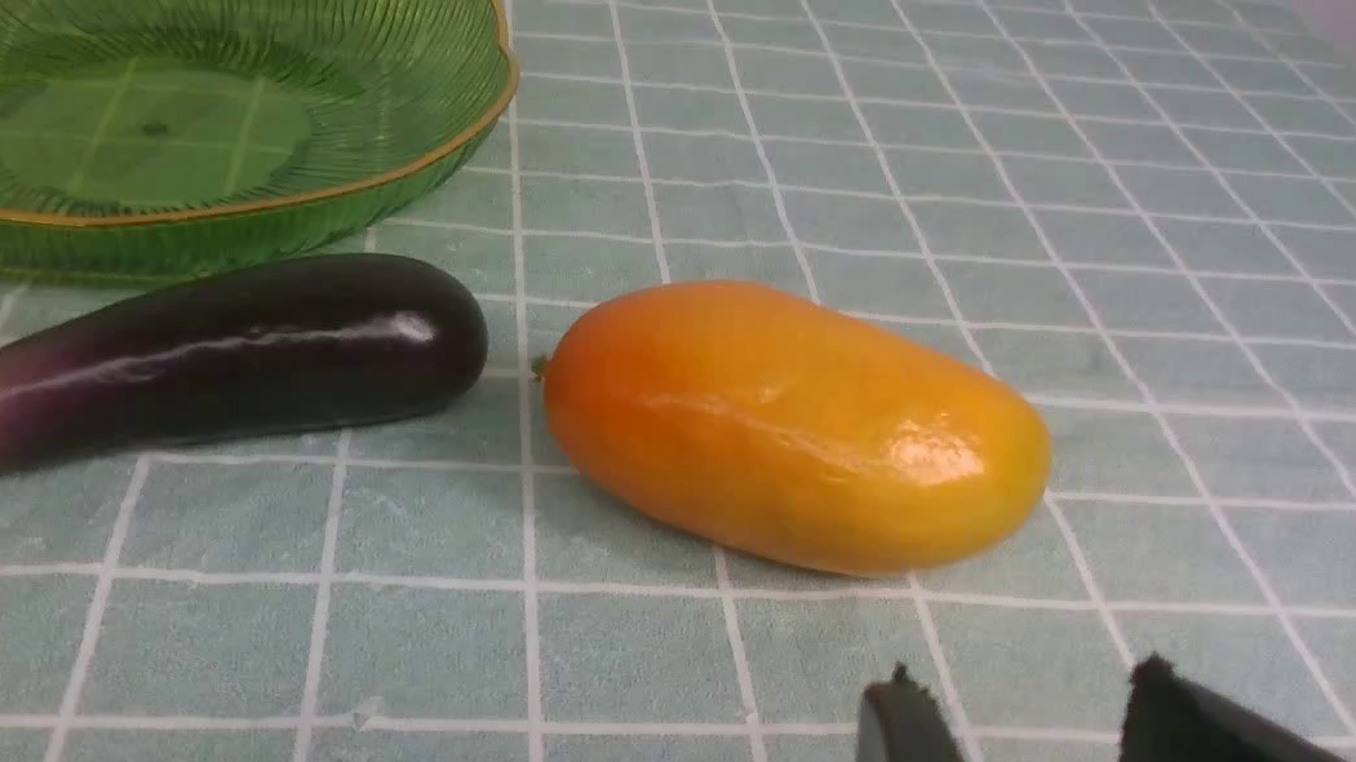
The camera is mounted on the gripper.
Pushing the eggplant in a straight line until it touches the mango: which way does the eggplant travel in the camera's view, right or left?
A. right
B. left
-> A
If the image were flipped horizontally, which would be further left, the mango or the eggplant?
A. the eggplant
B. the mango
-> B
